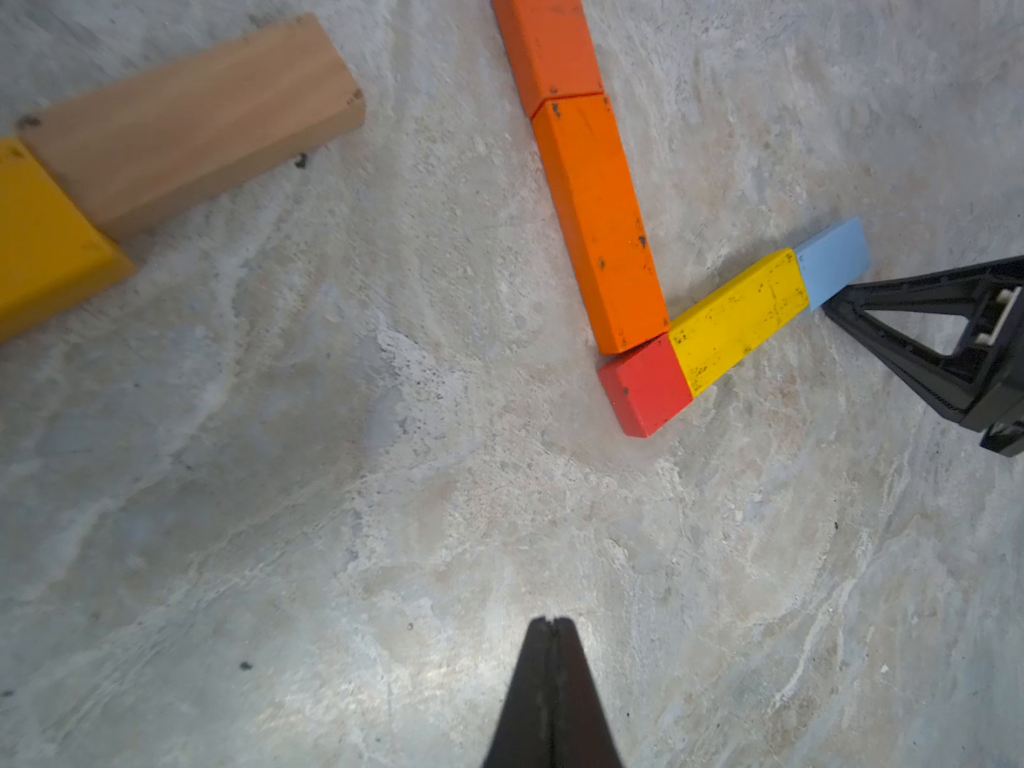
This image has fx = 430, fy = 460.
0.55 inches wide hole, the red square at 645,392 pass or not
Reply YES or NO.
NO

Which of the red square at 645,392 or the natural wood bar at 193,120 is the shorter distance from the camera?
The natural wood bar

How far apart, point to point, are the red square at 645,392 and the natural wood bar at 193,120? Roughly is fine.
Around 6 inches

